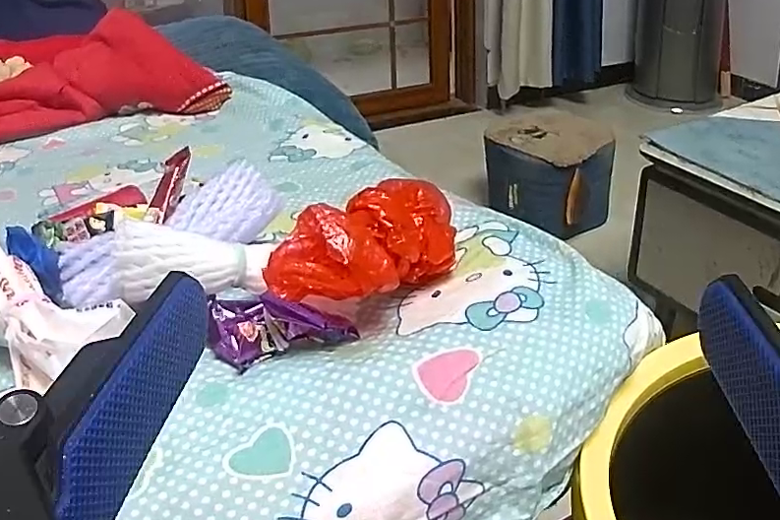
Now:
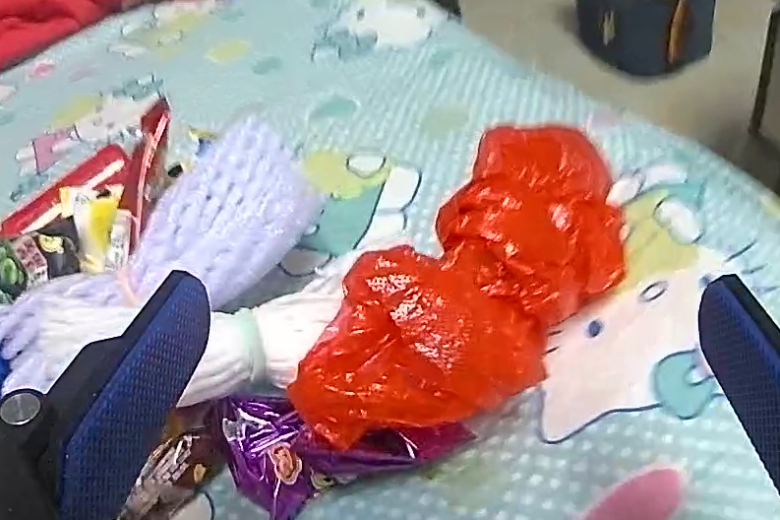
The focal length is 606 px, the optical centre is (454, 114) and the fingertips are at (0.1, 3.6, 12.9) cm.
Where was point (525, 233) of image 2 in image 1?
[391, 210]
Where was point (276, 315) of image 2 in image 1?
[255, 248]
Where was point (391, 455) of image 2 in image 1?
[311, 320]
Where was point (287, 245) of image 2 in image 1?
[261, 225]
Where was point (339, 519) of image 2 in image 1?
[275, 367]
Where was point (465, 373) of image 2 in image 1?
[356, 268]
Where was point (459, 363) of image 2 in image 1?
[353, 261]
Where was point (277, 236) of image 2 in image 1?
[257, 217]
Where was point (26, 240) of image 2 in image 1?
[76, 222]
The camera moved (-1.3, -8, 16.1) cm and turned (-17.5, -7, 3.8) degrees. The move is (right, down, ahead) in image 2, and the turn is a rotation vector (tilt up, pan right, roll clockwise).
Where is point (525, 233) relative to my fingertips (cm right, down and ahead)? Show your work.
Same point in image 1: (391, 210)
Lens distortion: small
Corrected for the turn = (391, 210) rotated by (17.5, 7, -3.8) degrees = (466, 25)
Shift in y = 25 - 233 = -208 px
Pixels from centre = 25 - 114 = -89 px
Depth = (focal length * move down - pixels from centre * move ahead) / shift = (606 * (-8) - (-89) * 16.1) / (-208) = (-4848 - (-1432.9)) / (-208) = -3415.1 / (-208) = 16.4 cm
Right of the camera = (x - centre x) * depth / focal length = (525 - 454) * 16.4 / 606 = 1.9 cm
Down from the camera = (y - centre y) * depth / focal length = (233 - 114) * 16.4 / 606 = 3.2 cm
Offset = (right, down, depth) - fingertips = (1.9, 3.2, 16.4) - (0.1, 3.6, 12.9) = (1.8, -0.4, 3.5) cm
If I closed now, would that point be between the fingertips? no
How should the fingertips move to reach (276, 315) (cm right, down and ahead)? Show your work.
Same point in image 1: (255, 248)
Lens distortion: large, but it has little effect on this depth
Corrected for the turn = (255, 248) rotated by (17.5, 7, -3.8) degrees = (341, 69)
Shift in y = 69 - 315 = -246 px
Pixels from centre = 69 - 114 = -45 px
Depth = (focal length * move down - pixels from centre * move ahead) / shift = (606 * (-8) - (-45) * 16.1) / (-246) = (-4848 - (-724.5)) / (-246) = -4123.5 / (-246) = 16.8 cm
Right of the camera: about -5.3 cm
Down from the camera: about 6.0 cm
Offset = (right, down, depth) - fingertips = (-5.3, 6.0, 16.8) - (0.1, 3.6, 12.9) = (-5.4, 2.4, 3.9) cm
If I closed now, would that point be between the fingertips? no
